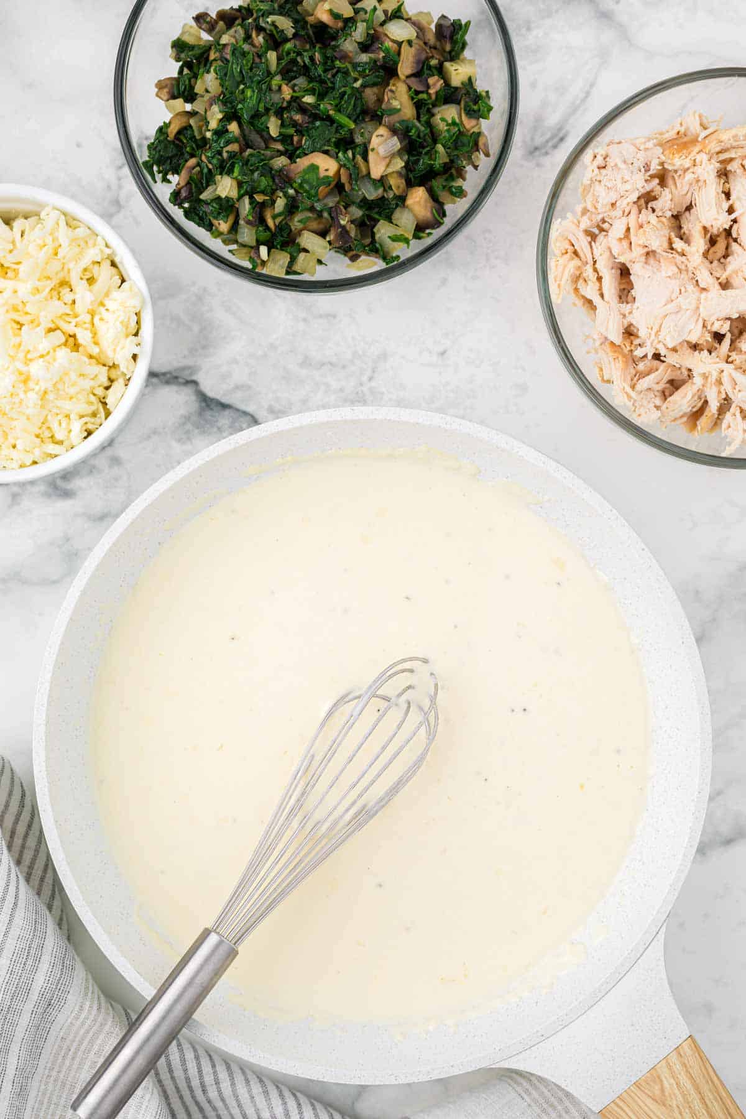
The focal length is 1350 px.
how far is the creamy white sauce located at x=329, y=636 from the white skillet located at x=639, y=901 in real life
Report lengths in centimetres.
18
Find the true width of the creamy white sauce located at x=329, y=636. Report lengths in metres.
0.25
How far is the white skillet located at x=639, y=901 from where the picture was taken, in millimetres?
599
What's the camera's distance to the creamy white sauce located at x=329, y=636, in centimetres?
60
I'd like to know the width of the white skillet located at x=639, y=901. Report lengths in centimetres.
29
